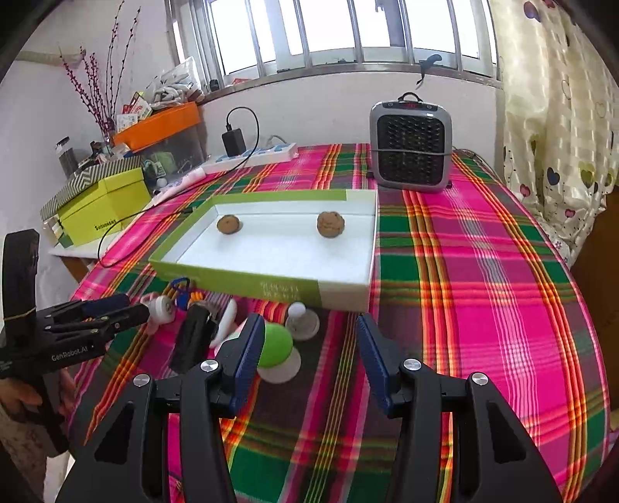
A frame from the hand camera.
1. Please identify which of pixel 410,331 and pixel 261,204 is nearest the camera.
pixel 410,331
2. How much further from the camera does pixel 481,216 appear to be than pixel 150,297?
roughly 48 mm
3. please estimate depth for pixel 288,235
roughly 281 mm
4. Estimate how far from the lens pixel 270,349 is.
roughly 143 mm
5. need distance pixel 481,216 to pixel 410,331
roughly 213 mm
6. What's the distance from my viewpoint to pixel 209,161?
roughly 562 mm
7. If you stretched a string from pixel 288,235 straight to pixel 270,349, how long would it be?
roughly 163 mm
